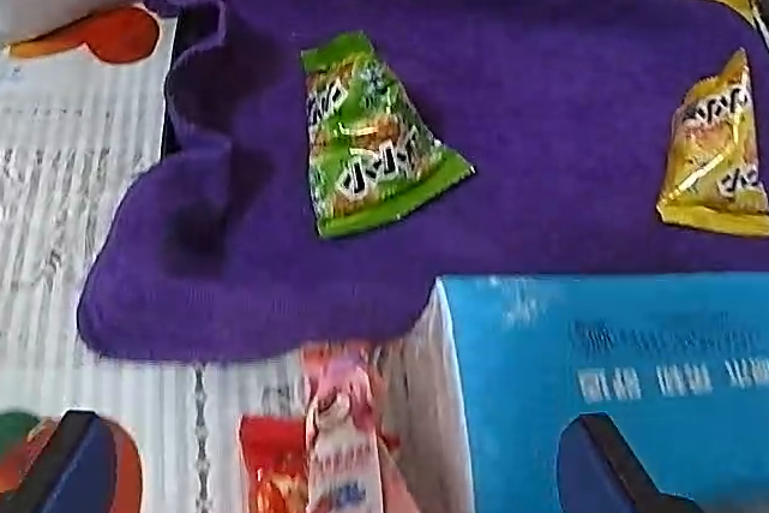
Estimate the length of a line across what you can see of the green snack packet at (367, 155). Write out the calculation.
Real span ≈ 8.8 cm
Endpoints: (303, 52), (405, 215)
Span in the image = √((405 − 303)² + (215 − 52)²) = 192 px
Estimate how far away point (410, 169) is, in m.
0.304
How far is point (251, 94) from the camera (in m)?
0.349
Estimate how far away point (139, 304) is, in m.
0.250
